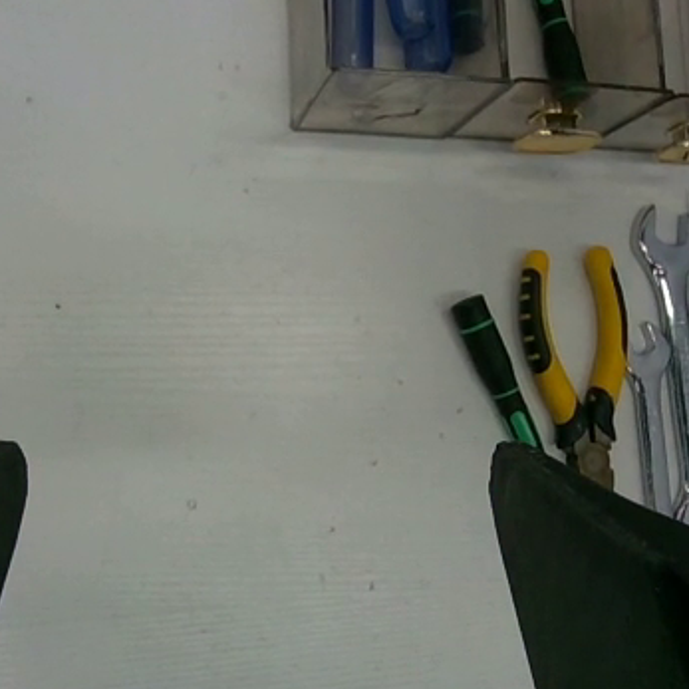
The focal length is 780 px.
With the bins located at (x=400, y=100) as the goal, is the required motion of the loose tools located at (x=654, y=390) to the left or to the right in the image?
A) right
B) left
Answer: B
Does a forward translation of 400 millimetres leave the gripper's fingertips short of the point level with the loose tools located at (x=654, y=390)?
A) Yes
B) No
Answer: B
